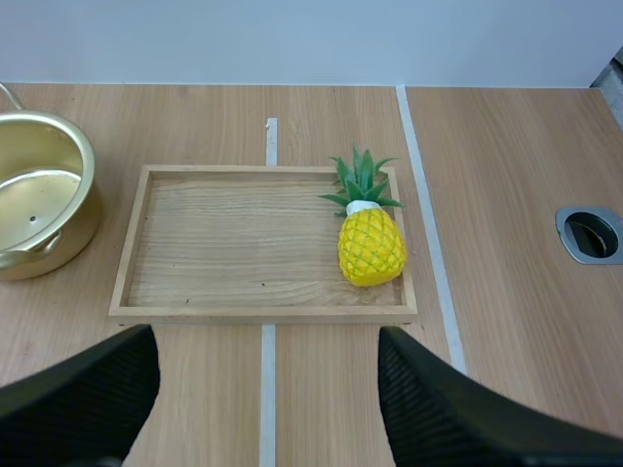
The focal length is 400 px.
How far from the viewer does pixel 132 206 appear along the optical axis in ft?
1.342

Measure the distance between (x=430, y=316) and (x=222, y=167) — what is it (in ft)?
0.825

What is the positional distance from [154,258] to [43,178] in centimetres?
15.5

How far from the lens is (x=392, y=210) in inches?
15.61

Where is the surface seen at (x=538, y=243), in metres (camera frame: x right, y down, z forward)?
(0.234, 0.011, 0.407)

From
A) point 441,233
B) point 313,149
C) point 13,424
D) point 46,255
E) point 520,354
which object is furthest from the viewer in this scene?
point 313,149

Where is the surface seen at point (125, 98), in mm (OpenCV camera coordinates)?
(-227, -166, 484)

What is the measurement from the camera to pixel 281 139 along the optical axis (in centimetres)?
46.2

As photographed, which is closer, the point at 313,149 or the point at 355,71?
the point at 313,149

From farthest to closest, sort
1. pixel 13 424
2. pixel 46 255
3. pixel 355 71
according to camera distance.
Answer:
1. pixel 355 71
2. pixel 46 255
3. pixel 13 424

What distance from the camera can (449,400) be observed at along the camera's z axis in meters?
0.071

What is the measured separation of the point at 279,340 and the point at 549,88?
0.481m

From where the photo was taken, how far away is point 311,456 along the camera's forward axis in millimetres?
305

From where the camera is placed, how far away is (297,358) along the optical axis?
34.1 cm

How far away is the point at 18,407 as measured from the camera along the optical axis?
0.065 meters

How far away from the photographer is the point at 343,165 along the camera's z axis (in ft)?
1.194

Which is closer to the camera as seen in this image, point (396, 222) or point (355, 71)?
point (396, 222)

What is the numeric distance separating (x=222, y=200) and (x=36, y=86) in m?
0.300

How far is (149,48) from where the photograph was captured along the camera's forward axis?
0.455 meters

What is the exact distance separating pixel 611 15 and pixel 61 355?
657mm

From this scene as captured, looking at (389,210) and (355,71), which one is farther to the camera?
(355,71)

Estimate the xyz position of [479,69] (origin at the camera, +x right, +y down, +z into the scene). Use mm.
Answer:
(211, -206, 496)

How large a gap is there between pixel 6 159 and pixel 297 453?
0.390 m
